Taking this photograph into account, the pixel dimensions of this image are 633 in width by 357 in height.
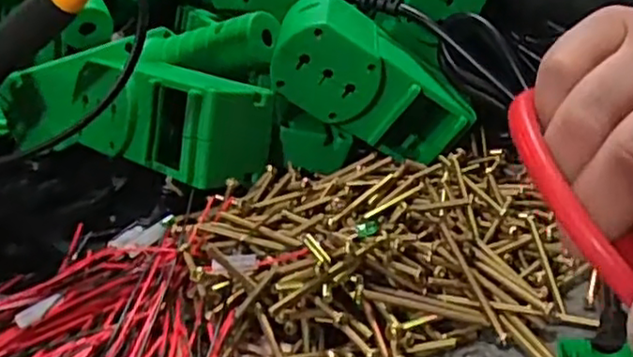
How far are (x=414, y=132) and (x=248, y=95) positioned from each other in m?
0.119

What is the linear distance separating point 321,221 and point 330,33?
0.105m

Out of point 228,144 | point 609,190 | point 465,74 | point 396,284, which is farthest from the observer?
point 465,74

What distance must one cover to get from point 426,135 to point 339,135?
2.64 inches

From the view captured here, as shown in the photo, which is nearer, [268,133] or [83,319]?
[83,319]

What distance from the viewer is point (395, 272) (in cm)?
28.4

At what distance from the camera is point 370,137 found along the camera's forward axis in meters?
0.380

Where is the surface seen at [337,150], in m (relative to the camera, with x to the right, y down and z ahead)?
(0.012, -0.016, 0.373)

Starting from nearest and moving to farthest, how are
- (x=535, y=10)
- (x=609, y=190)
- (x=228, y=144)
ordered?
(x=609, y=190) → (x=228, y=144) → (x=535, y=10)

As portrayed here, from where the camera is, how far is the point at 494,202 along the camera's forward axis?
322 millimetres

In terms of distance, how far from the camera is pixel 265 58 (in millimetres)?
395

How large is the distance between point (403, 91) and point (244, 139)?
0.090 metres

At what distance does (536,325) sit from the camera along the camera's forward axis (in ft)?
0.900

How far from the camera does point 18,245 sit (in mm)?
347

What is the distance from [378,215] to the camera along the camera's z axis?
302mm

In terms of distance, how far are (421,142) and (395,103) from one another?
0.179 ft

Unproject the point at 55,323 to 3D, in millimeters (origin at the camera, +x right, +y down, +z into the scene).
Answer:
(-102, 57, 281)

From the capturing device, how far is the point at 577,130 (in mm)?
179

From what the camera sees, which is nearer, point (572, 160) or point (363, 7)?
point (572, 160)

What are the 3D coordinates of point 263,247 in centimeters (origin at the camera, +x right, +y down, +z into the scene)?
(-2.2, 2.9, 29.0)

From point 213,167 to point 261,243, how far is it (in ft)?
0.201

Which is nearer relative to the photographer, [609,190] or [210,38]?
[609,190]

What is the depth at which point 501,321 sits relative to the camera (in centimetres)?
26.8
